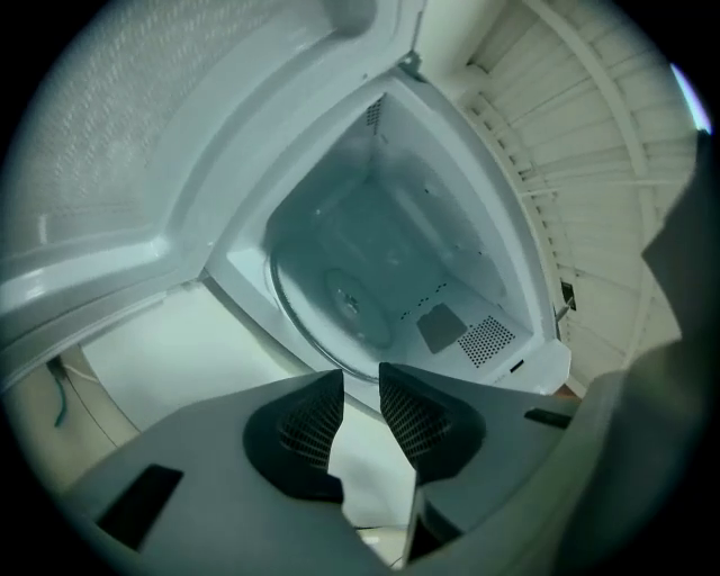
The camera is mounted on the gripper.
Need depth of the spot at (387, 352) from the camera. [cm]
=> That's 26.1 centimeters.
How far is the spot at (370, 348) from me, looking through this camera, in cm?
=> Looks like 23.0 centimeters.
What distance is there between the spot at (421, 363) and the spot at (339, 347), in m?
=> Around 0.162 meters, point to point.
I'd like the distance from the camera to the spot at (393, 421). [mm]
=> Around 92 millimeters.
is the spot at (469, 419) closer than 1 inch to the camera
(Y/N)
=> N
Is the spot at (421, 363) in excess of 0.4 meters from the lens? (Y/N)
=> N
